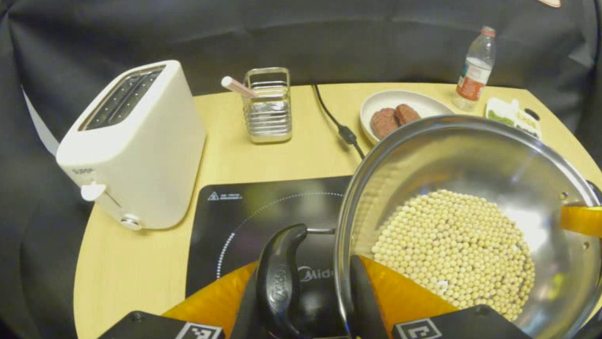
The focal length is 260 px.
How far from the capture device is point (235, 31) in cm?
38.0

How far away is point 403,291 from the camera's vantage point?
9.2 centimetres

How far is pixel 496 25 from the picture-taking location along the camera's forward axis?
316mm

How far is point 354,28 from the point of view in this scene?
38.7 centimetres

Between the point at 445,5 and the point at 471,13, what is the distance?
61mm

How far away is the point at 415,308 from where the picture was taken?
0.078m

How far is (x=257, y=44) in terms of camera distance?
41.0cm

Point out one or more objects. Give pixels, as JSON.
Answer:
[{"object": "wire basket", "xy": [268, 105]}, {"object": "white toaster", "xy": [135, 140]}, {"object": "black induction cooktop", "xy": [257, 219]}, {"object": "steel pot", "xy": [469, 167]}]

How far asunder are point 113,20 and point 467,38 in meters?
0.724

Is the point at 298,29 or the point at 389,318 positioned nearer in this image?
the point at 389,318

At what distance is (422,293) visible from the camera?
8.7 cm

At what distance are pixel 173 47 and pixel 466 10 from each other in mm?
587

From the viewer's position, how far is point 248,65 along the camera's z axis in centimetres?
44.9

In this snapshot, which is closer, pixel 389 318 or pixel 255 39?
pixel 389 318

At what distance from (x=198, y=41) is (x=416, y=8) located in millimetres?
420

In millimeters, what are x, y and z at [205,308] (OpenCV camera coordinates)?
(-40, 67, 85)

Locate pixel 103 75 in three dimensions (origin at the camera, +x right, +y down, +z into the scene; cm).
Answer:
(-46.2, -23.4, 40.6)
